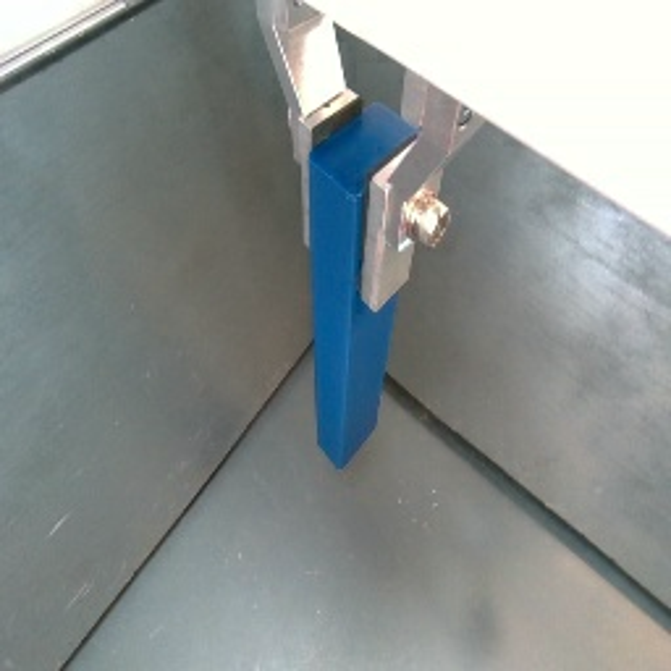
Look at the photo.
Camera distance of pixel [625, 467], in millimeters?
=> Somewhere near 254 millimeters.
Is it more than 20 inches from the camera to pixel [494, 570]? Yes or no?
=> no
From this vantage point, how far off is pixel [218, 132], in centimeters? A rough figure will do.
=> The camera is 29 centimeters from pixel [218, 132].
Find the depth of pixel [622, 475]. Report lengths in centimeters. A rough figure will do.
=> Depth: 25 centimeters.
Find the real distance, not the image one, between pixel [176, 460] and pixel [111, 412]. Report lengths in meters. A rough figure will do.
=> Straight line: 0.05 meters.
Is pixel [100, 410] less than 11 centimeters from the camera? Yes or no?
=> no
